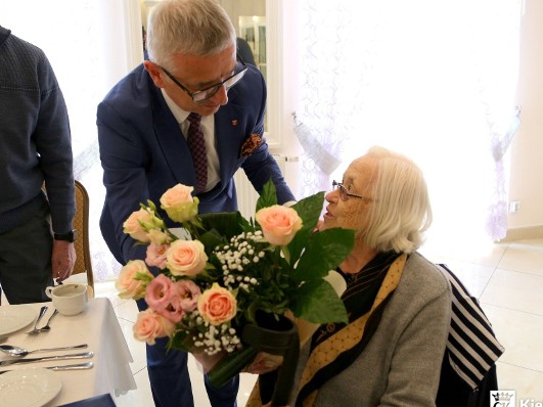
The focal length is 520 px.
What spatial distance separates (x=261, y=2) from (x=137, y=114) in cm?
216

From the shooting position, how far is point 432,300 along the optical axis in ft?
4.11

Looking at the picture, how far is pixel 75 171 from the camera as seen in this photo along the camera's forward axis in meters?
3.36

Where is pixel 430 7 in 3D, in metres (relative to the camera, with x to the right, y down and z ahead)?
(1.13, -1.40, 3.70)

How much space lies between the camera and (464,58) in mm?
3795

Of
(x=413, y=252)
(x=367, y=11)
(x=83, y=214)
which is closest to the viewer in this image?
(x=413, y=252)

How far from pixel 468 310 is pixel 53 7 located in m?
2.89

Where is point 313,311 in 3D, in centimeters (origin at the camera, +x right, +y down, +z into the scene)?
(8, 20, 94)

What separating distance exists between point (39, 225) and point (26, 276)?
203 mm

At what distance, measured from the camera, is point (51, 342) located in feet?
4.64

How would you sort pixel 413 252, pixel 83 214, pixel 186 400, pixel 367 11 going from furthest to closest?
pixel 367 11, pixel 83 214, pixel 186 400, pixel 413 252

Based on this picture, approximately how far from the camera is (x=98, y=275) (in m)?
3.63

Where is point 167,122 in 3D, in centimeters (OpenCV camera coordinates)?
(-33, -26, 164)

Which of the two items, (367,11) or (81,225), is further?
(367,11)

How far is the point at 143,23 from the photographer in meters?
3.28

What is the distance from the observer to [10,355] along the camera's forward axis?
1.35 m

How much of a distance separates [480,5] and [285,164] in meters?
1.78

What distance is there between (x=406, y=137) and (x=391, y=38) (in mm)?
755

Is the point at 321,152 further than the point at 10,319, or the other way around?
the point at 321,152

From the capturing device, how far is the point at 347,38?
3.54 metres

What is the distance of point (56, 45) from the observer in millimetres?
3143

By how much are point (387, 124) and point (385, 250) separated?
8.90ft

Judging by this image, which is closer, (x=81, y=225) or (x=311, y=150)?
(x=81, y=225)
